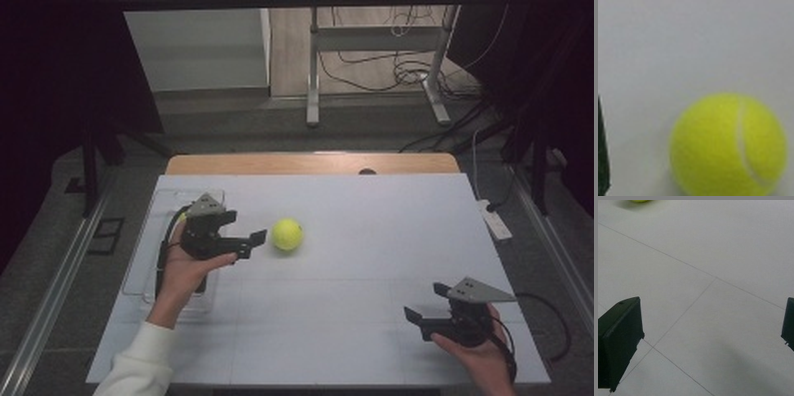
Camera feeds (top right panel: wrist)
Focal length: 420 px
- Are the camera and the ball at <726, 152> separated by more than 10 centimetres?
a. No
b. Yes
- b
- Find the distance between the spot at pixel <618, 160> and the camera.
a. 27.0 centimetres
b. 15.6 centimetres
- a
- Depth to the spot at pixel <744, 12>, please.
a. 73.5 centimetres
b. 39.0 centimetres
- b
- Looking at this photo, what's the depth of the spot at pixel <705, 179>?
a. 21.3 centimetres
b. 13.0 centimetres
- a
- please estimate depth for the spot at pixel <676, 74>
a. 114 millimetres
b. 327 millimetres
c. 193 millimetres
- b
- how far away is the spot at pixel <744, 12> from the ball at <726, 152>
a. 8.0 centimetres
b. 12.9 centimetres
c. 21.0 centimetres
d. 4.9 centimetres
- c
